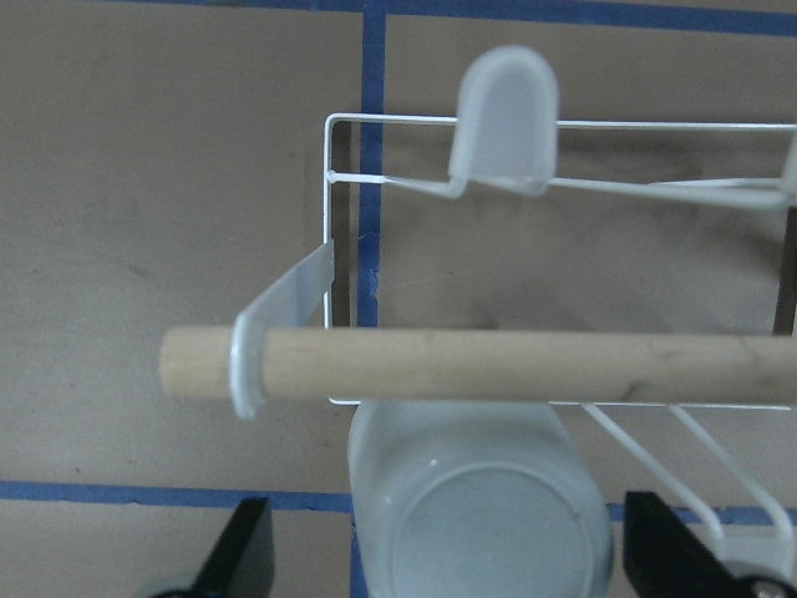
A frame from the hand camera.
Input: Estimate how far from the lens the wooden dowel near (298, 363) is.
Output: about 10.2 cm
